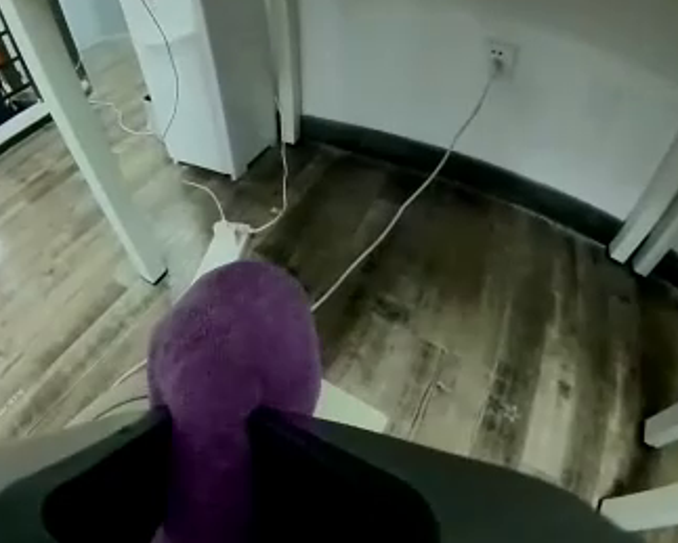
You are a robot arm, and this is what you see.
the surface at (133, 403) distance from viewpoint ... 158 millimeters
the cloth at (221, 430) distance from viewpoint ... 89 millimeters
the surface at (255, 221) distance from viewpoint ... 836 millimeters
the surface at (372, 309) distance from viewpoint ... 707 millimeters
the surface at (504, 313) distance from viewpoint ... 745 millimeters
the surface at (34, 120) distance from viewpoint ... 1144 millimeters
